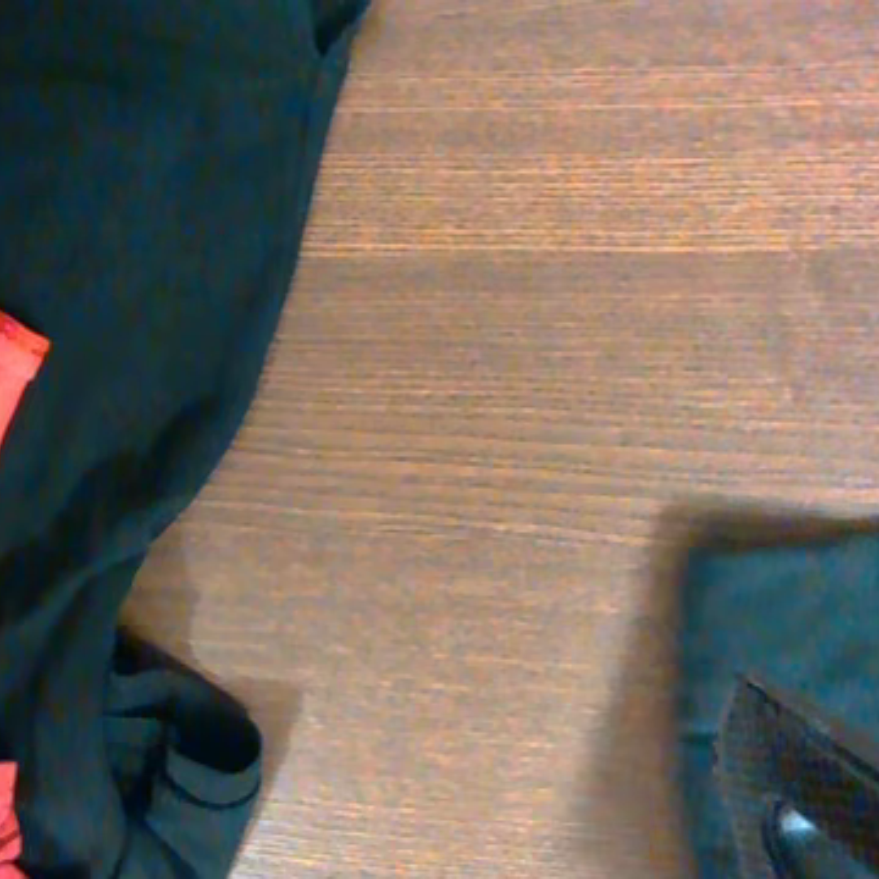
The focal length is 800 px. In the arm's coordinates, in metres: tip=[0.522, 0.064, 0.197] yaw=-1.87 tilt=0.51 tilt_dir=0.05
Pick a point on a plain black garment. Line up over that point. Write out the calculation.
Plain black garment: pixel (128, 113)
Spot straight below the gripper: (438, 547)
Gap right in the picture: about -0.115 m
Gap up in the picture: about 0.160 m
Picture right, in the arm's axes = (cos(yaw), sin(yaw)) = (cos(-1.87), sin(-1.87)) = (-0.295, -0.956)
Picture up, in the arm's axes = (-sin(yaw), cos(yaw)) = (0.956, -0.295)
Move = gap right * picture right + gap up * picture up = -0.115 * (-0.295, -0.956) + 0.160 * (0.956, -0.295) = (0.187, 0.063) m
Goal = tip + move = (0.522, 0.064) + (0.187, 0.063) = (0.709, 0.127) m
Distance to move = sqrt(0.187^2 + 0.063^2) = 0.197 m
Lined up already (within 0.02 m)? 0.197 >= 0.02, so no
